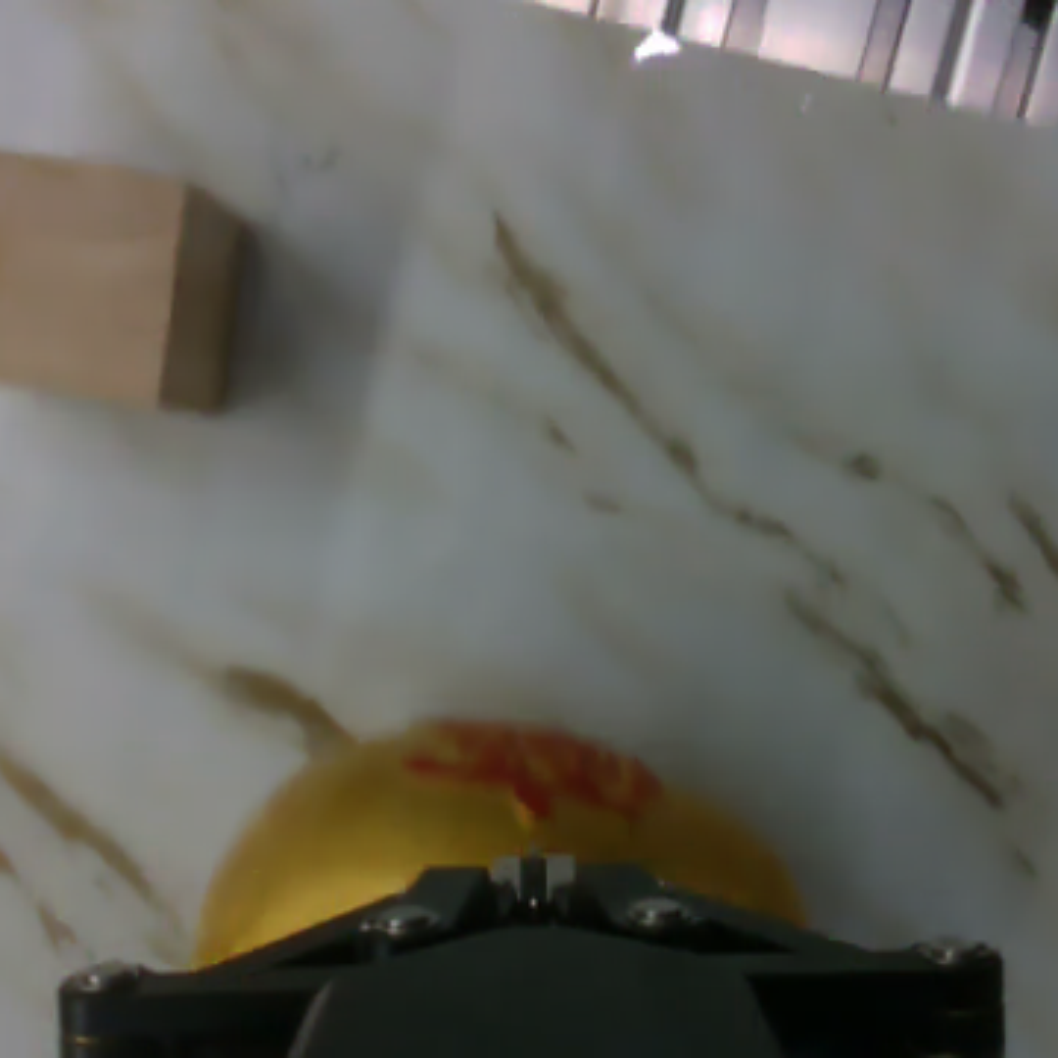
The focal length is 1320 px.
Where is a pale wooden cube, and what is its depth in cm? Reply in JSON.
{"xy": [92, 251], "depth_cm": 33.1}
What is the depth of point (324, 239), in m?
0.389
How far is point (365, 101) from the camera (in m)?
0.387
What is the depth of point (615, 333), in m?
0.388
